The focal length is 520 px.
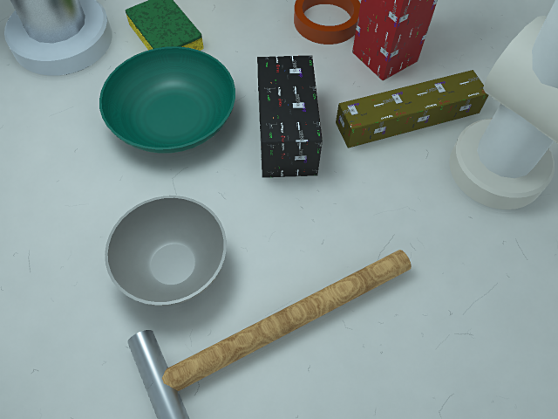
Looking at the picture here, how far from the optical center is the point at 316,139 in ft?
1.933

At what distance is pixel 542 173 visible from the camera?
24.20 inches

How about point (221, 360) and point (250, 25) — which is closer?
point (221, 360)

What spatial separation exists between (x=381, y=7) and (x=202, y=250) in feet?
1.221

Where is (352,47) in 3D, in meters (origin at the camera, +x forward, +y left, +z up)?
(0.763, -0.107, 0.235)

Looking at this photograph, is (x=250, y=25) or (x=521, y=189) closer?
(x=521, y=189)

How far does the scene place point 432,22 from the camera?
0.791 metres

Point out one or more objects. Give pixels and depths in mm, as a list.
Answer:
- bowl (167, 99): 704 mm

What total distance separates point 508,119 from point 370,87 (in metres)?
0.220

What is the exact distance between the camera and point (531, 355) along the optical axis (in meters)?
0.543

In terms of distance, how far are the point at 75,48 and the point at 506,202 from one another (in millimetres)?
588

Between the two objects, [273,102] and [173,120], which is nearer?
[273,102]

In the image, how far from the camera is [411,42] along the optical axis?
0.697 metres

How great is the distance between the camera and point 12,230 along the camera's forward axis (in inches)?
23.96

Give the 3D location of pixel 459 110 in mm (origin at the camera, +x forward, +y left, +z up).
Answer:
(681, -235, 129)

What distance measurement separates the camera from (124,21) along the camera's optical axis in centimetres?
78.4

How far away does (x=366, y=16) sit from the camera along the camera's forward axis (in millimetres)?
686

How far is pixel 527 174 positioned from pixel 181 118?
43.3 cm
